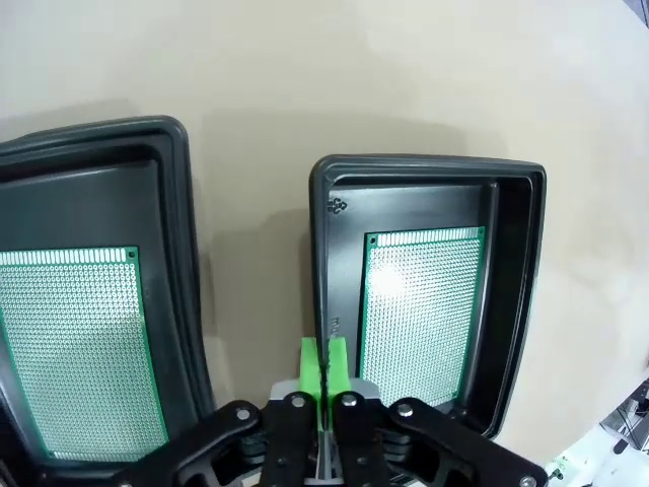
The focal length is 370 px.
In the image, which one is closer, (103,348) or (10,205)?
(10,205)

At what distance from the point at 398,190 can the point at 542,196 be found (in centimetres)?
8.1

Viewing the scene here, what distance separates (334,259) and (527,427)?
0.968 ft

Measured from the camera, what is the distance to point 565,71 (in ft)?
0.749

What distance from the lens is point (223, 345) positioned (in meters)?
0.170

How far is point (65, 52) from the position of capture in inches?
4.60

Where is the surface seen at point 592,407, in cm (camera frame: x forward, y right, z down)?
(36.4, 36.1, 21.4)

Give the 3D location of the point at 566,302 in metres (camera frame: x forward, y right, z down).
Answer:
(0.274, 0.215, 0.048)

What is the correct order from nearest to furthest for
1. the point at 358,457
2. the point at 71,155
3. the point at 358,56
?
the point at 358,457, the point at 71,155, the point at 358,56

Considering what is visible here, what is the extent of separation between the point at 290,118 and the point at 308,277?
0.253 ft

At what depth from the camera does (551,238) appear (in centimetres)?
24.8

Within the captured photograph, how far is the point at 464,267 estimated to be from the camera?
0.627ft

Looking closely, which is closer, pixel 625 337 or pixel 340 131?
pixel 340 131

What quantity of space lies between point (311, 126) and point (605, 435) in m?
0.851

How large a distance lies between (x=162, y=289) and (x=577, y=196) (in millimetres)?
309

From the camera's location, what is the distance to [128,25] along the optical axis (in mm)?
126

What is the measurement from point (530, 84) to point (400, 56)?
115mm

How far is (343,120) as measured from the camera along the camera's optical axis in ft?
0.562

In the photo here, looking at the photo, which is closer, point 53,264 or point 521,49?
point 53,264

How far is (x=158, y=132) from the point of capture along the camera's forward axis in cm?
11.7

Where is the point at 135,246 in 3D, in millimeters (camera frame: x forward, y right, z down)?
(145, -82, -1)

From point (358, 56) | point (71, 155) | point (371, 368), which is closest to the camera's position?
point (71, 155)

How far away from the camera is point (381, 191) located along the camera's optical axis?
0.538 feet
